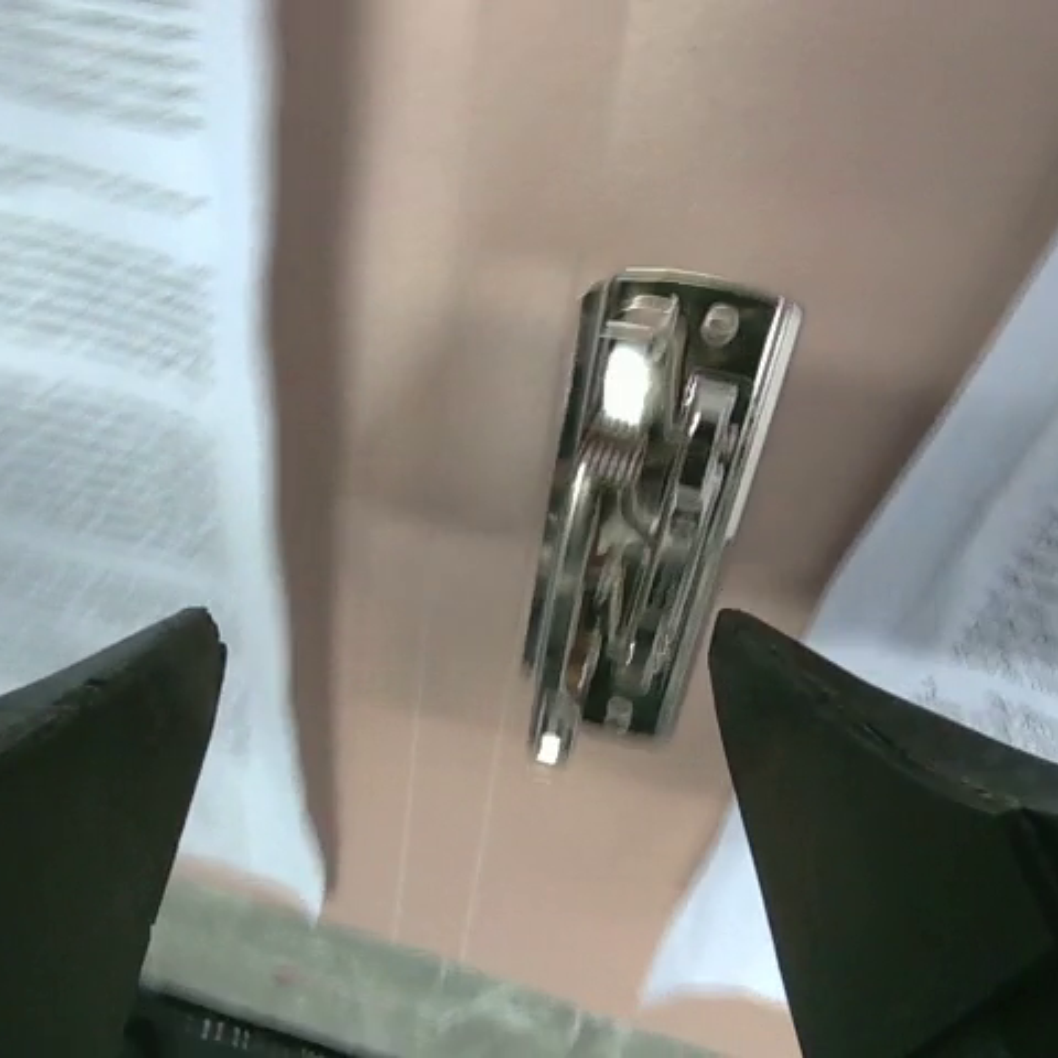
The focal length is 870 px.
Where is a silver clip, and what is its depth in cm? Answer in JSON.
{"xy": [684, 351], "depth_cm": 14.4}
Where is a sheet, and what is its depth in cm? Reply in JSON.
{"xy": [23, 457], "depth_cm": 19.4}
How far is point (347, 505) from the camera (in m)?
0.178
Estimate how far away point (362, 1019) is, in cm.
28.0
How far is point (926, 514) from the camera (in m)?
0.147
